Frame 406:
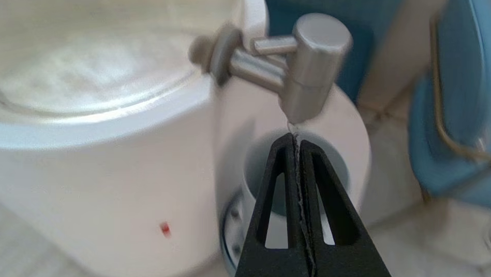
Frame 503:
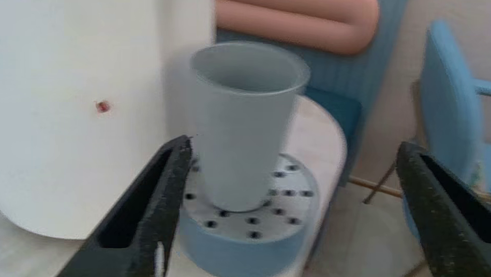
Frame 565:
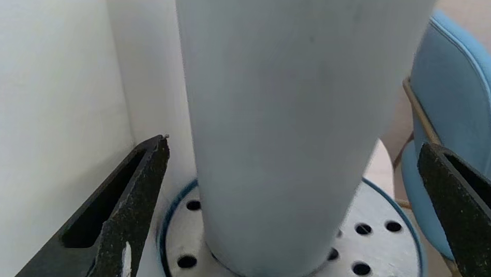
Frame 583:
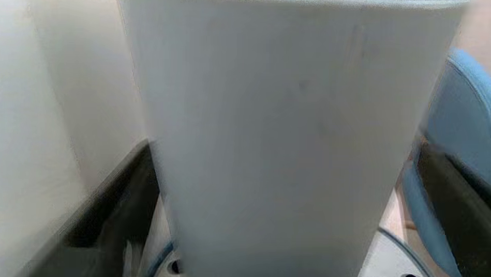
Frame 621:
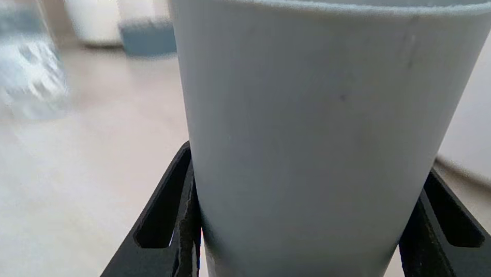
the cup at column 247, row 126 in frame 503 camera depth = 21.6 cm
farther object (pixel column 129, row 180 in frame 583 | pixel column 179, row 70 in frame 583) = Pixel column 129, row 180 in frame 583
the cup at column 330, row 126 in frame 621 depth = 6.3 cm
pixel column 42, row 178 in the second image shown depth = 24.8 cm
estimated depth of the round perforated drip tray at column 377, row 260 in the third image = 14.3 cm
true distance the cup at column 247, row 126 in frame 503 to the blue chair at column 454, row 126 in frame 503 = 54.4 cm
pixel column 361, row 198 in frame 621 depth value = 7.5 cm
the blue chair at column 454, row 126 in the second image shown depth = 60.1 cm
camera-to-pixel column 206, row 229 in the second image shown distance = 25.2 cm
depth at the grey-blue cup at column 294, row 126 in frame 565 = 9.0 cm
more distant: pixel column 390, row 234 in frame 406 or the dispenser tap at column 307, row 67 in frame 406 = Pixel column 390, row 234 in frame 406
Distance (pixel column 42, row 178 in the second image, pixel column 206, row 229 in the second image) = 12.4 cm
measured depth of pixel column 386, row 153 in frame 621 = 6.9 cm
